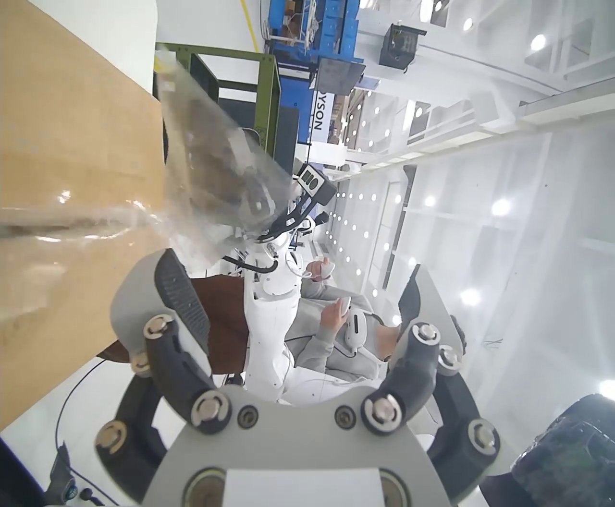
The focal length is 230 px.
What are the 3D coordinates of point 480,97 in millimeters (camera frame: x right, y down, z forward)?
(3166, -2788, 3742)

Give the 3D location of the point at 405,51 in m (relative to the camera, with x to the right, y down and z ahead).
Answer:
(1.819, -3.536, 3.703)

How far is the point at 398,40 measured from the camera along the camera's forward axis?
142.52 inches

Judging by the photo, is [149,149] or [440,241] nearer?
[149,149]

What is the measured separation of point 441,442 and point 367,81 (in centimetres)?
532.4

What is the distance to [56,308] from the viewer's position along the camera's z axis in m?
0.149

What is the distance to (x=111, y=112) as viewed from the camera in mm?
174

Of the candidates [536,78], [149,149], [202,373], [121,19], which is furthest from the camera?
[536,78]

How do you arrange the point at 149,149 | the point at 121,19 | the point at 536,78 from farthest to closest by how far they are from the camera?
the point at 536,78
the point at 121,19
the point at 149,149

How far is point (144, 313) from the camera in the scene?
0.080m

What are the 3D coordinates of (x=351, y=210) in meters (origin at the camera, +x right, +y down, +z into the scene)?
(1.551, -1.373, 6.808)

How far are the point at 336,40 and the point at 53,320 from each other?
5007 mm

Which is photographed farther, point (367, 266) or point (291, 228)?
point (367, 266)

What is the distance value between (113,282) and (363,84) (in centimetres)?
523.5

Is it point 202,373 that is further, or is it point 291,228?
point 291,228

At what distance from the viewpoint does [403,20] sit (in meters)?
3.575

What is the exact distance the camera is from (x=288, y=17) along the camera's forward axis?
11.193 ft

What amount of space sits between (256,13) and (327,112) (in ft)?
8.587

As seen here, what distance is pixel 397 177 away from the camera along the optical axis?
572.7 centimetres

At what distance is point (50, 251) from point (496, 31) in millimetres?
6090

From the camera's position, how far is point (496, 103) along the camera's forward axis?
357.6cm

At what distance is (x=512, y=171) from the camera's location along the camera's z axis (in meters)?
4.099

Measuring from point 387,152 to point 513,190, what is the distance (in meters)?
2.730
